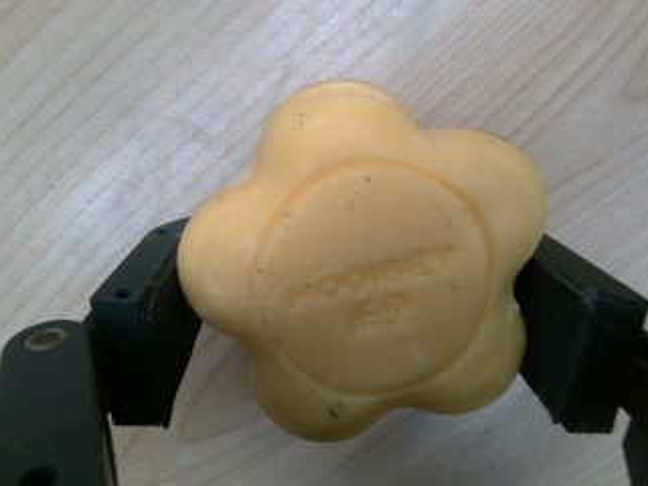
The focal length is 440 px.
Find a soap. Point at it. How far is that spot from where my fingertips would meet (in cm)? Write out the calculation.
Where the fingertips would meet: pixel (337, 251), depth ≈ 11.2 cm
Soap: pixel (353, 258), depth ≈ 6.2 cm
Forward = object depth - fingertip depth = 6.2 - 11.2 = -5.0 cm
Right of the fingertips ≈ -0.2 cm
Down from the fingertips ≈ 0.0 cm
Total distance = √(forward² + right² + down²) = √((-5.0)² + (-0.2)² + 0.0²) = 5.0 cm
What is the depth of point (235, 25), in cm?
10.8
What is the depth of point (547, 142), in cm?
10.8
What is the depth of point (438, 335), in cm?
6.7
